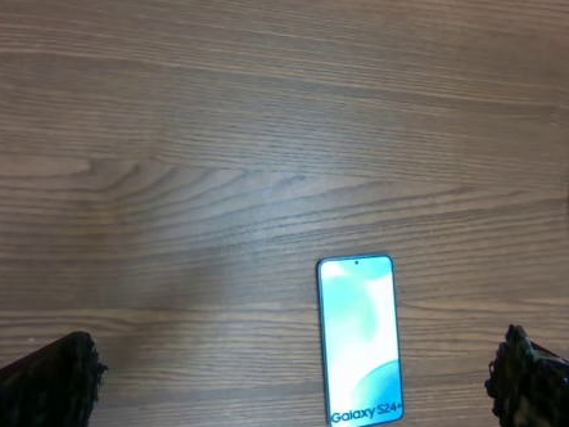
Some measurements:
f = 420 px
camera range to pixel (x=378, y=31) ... 0.426 m
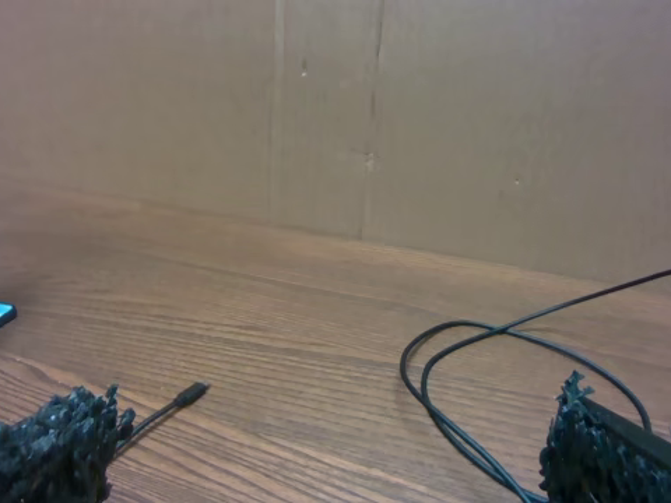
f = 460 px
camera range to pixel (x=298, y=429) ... 0.335 m
